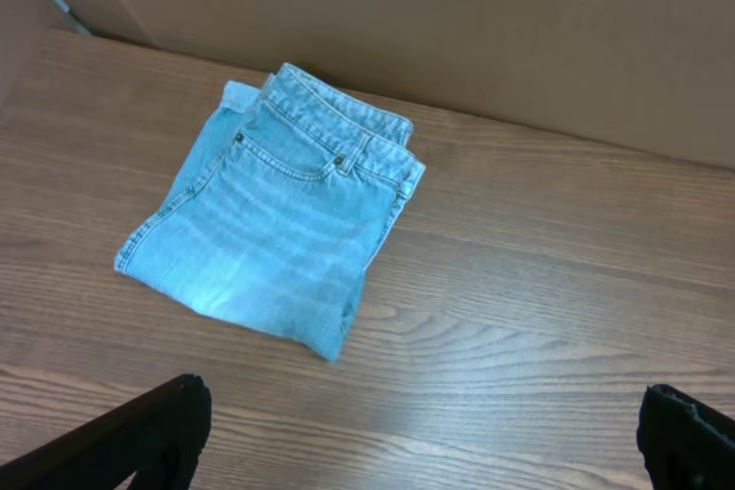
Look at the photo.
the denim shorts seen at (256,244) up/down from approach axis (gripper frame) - down 13 centimetres
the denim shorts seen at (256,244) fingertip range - 40 centimetres
